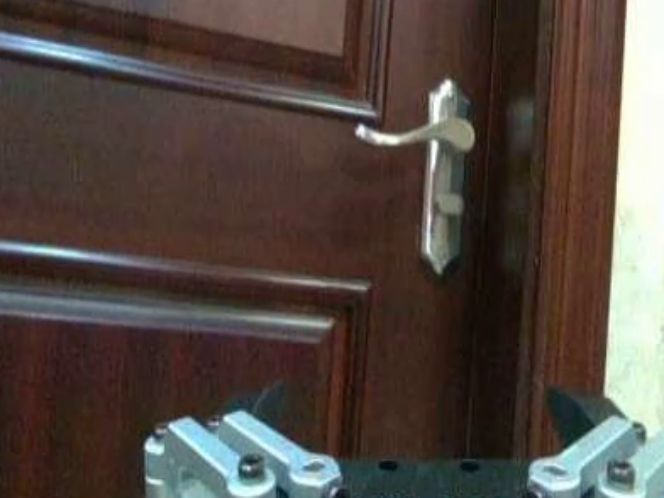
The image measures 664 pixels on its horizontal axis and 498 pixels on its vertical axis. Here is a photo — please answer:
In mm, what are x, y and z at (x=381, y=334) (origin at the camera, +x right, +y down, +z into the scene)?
(49, 64, 549)

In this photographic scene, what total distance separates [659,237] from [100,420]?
1.700 feet

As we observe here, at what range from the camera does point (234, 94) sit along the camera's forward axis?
52.9cm

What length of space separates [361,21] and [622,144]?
0.865ft

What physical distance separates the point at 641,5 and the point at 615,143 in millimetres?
113

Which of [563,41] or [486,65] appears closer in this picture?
[563,41]

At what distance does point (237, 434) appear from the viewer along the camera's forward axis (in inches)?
6.27

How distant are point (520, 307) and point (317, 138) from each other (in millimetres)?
225

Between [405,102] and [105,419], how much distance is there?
0.353m

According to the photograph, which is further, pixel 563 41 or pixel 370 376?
pixel 370 376

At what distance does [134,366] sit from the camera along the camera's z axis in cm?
51.8

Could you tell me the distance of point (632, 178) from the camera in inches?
18.98

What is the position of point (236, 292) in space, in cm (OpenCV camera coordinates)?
(-8.8, 3.0, 53.0)

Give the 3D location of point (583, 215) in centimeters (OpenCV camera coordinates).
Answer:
(21.4, -2.0, 45.7)

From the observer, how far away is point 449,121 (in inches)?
20.24

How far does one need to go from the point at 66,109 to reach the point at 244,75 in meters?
0.154

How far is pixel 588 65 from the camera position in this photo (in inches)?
18.19

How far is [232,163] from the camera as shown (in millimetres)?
528

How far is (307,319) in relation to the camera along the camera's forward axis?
54.0 cm

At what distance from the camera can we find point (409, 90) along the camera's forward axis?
0.555 metres
